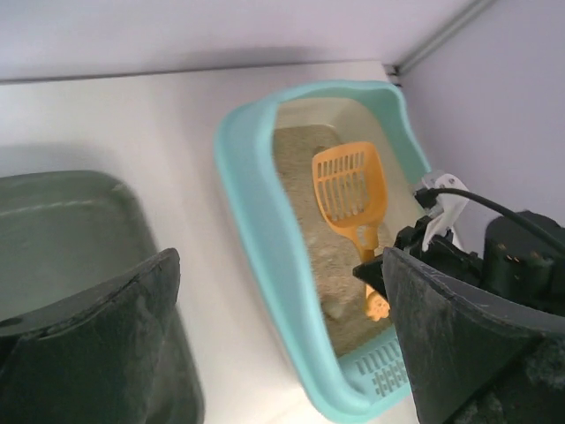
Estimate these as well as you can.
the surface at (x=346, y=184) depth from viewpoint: 460 millimeters.
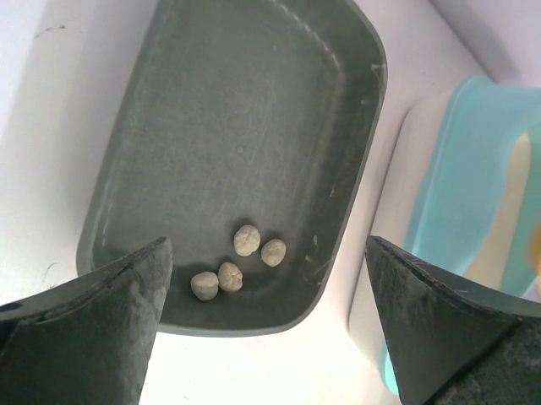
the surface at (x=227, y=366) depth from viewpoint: 390 millimeters.
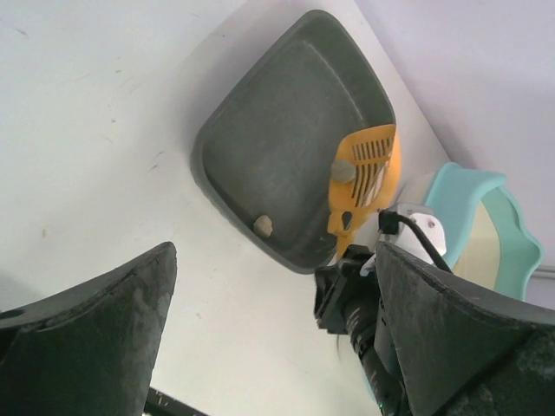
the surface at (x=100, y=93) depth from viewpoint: 368 millimeters.
